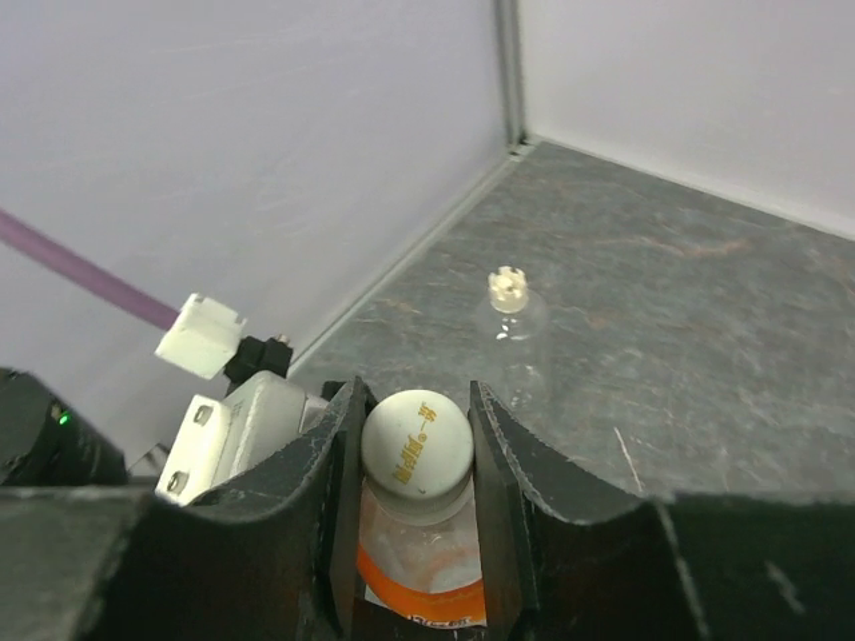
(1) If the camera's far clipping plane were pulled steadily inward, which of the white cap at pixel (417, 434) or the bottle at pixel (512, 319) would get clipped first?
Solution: the bottle
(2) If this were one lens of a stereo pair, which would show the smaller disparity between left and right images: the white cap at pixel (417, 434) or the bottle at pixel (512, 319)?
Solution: the bottle
